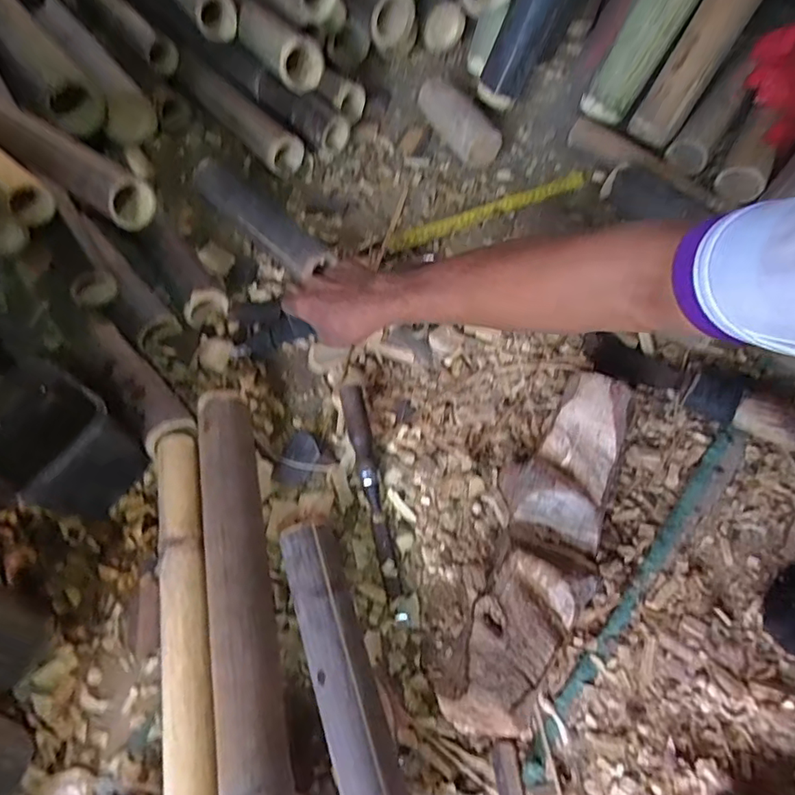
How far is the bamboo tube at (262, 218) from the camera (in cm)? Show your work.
Edges: (199, 161), (320, 268)
Actual span ≈ 21.3 cm
Apparent span = √((320 - 199)² + (268 - 161)²) = 162 px
Focal length ≈ 530 px
Depth = focal length · actual span / apparent span = 530 · 21.3 / 162 = 69.7 cm
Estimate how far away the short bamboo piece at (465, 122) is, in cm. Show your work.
Edges: (423, 83), (493, 161)
Actual span ≈ 15.5 cm
Apparent span = √((493 - 423)² + (161 - 83)²) = 105 px
Depth = focal length · actual span / apparent span = 530 · 15.5 / 105 = 78.2 cm
